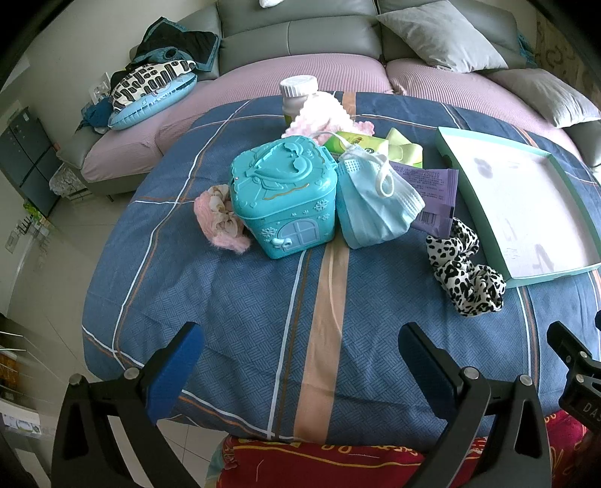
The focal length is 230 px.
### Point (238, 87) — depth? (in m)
Approximately 0.545 meters

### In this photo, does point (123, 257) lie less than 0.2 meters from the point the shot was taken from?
No

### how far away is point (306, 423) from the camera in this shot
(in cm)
Approximately 14.1 centimeters

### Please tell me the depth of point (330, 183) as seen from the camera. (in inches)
Approximately 6.2 inches

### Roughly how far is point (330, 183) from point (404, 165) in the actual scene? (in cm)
Approximately 8.6 centimeters

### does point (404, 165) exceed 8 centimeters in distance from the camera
Yes

